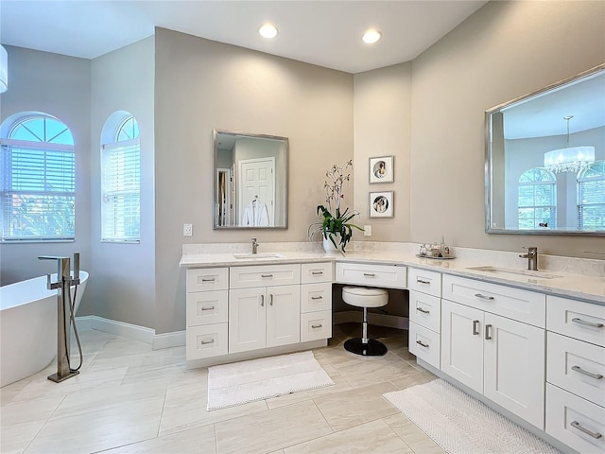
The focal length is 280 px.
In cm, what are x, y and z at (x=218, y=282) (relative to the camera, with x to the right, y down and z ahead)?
(-69, 45, 229)

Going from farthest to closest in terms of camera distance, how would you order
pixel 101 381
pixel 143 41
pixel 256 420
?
1. pixel 143 41
2. pixel 101 381
3. pixel 256 420

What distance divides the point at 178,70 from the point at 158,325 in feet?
8.23

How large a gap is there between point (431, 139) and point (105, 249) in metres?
3.69

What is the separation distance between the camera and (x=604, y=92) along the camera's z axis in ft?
5.28

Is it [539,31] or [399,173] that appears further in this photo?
[399,173]

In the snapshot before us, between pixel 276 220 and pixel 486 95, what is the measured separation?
222 cm

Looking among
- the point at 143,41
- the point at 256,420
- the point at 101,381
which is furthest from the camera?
the point at 143,41

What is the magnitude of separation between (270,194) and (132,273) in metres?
1.66

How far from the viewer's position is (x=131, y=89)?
290cm

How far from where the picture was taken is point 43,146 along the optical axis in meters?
3.12

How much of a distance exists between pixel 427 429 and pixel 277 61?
351 centimetres

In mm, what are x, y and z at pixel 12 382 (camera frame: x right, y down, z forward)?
(-2123, 1139, 2043)

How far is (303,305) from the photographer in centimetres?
257

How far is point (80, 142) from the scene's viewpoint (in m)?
3.16

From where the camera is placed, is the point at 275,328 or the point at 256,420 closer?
the point at 256,420

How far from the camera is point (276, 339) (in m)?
2.47

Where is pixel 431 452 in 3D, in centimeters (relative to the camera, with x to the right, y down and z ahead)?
(68, 118, 146)

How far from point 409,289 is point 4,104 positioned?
4503 mm

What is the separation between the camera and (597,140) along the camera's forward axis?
1.64m

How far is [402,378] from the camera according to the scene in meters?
2.18

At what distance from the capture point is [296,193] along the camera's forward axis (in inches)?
125

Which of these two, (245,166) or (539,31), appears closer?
(539,31)
